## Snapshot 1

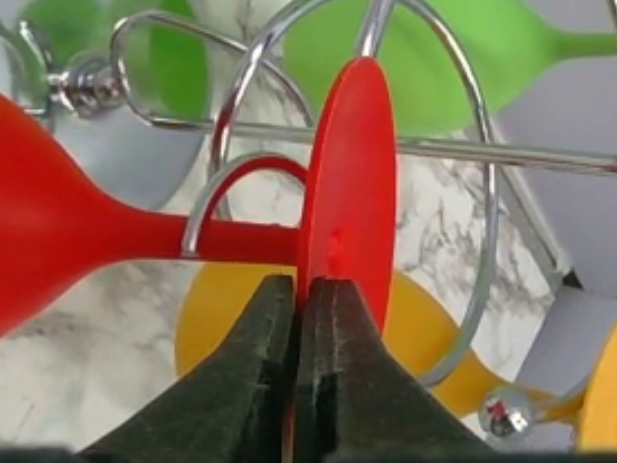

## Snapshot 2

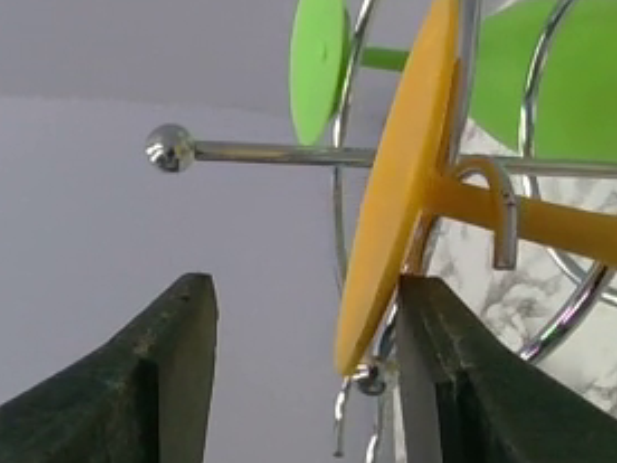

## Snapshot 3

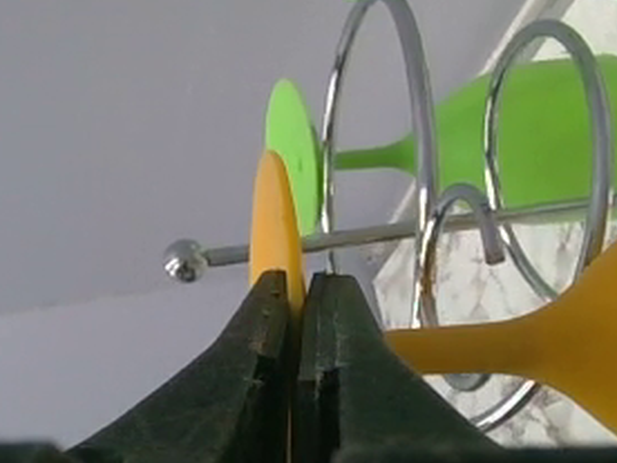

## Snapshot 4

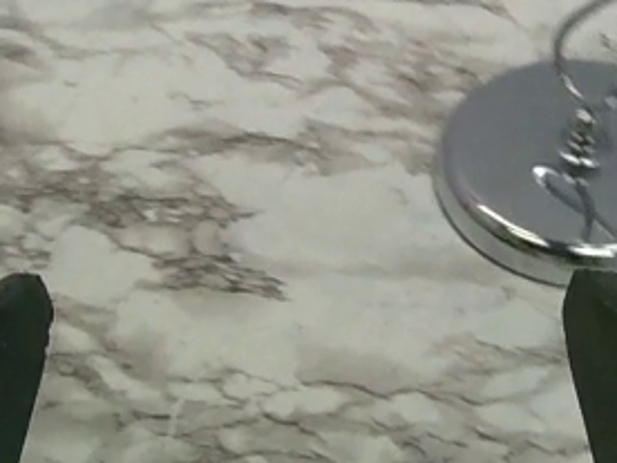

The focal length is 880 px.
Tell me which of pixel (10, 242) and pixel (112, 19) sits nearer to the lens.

pixel (10, 242)

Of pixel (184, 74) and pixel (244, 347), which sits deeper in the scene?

pixel (184, 74)

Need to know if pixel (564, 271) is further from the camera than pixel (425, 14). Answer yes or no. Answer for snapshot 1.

yes

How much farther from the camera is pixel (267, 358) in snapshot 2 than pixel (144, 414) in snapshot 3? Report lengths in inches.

33.9 inches

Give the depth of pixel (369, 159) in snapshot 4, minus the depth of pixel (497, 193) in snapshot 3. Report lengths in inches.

4.5 inches

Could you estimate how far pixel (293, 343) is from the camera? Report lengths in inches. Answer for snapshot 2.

37.7 inches

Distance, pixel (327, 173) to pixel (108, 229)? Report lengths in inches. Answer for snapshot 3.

20.7 inches

